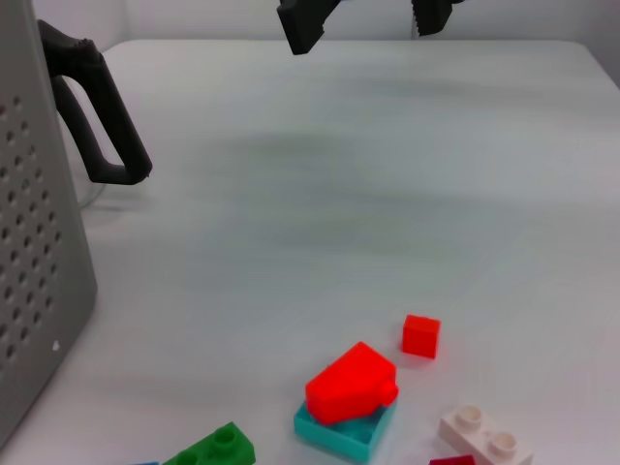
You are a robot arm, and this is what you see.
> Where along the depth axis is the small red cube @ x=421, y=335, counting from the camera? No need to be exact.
approx. 10 inches
